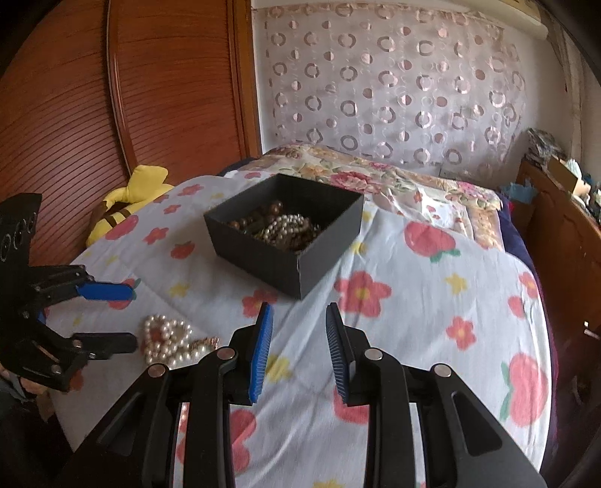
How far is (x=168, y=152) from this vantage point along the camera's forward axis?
823mm

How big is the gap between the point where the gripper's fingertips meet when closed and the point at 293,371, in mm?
61

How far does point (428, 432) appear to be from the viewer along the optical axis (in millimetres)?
47

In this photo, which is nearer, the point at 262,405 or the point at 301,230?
the point at 262,405

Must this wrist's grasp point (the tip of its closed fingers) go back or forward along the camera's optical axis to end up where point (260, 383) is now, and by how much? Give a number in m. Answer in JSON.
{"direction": "back", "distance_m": 0.055}

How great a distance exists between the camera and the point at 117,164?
636 millimetres

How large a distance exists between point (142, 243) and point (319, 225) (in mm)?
265

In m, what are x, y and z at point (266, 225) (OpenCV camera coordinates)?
(-0.037, -0.031, 0.262)

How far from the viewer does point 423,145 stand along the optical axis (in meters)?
1.572

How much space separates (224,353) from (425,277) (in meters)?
0.221

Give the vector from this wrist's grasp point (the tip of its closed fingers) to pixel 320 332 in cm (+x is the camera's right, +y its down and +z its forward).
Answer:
(1.7, 3.0, 5.5)

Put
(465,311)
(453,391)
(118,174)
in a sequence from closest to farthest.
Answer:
(453,391) → (465,311) → (118,174)

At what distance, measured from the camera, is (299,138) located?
2026 mm

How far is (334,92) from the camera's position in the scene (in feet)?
5.263

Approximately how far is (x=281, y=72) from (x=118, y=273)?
2179mm

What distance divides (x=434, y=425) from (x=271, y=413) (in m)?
0.122

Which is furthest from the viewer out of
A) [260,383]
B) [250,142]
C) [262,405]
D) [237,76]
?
[250,142]

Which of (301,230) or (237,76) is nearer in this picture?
(301,230)

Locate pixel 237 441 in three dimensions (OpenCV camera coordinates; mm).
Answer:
(-42, 129, 116)

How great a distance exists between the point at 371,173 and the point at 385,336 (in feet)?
3.620

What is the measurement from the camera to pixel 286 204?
1.029ft

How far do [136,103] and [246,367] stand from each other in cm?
99.5

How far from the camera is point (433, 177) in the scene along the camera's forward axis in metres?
1.065

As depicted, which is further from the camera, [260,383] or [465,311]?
[465,311]

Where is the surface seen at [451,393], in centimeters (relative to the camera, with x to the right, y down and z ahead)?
(4.9, 4.5, 5.2)

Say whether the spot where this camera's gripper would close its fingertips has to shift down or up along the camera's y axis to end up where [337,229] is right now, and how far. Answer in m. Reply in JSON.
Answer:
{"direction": "up", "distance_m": 0.058}

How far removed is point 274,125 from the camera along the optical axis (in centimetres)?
203.4
